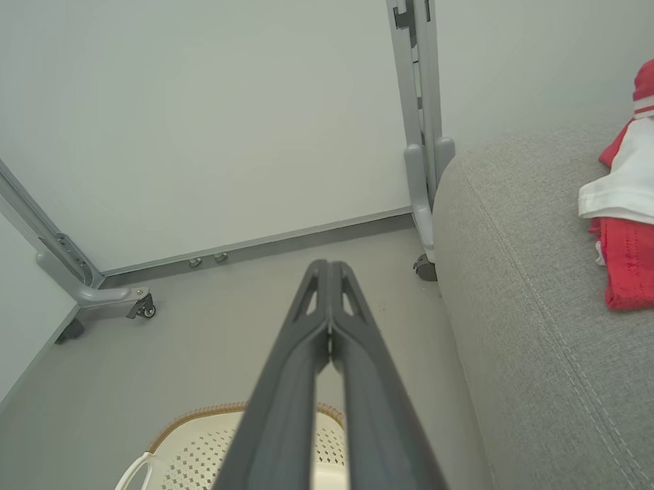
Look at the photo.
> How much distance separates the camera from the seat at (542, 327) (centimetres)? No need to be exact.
27 cm
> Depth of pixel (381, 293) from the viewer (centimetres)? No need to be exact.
77 cm
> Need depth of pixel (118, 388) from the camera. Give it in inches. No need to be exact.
30 in
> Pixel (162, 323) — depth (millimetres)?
893 mm
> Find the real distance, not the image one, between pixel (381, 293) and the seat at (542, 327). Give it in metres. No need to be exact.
0.51 m
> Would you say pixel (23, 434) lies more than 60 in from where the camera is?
no
